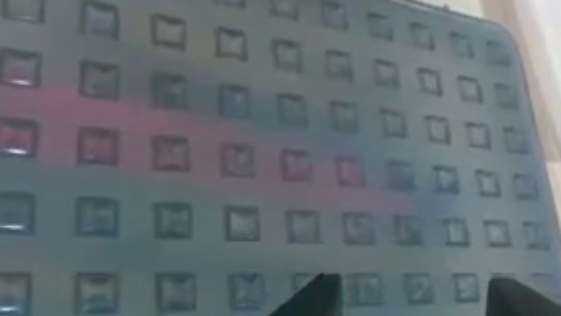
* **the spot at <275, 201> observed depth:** 16.2 centimeters
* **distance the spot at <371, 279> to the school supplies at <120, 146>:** 7.1 centimeters
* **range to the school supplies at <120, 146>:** 15.1 centimeters
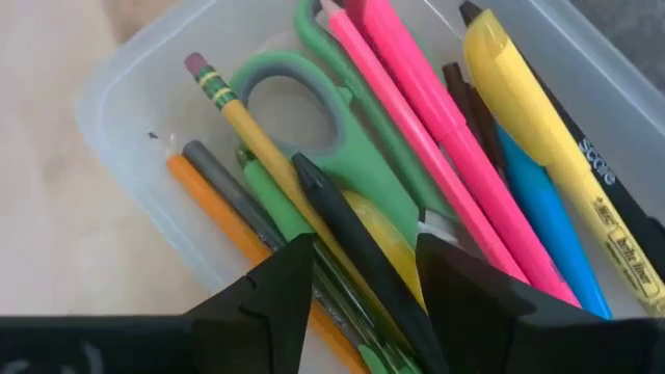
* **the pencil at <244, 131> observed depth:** 10.9 centimeters
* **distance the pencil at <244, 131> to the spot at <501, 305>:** 8.6 centimeters
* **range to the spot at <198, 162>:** 11.8 centimeters
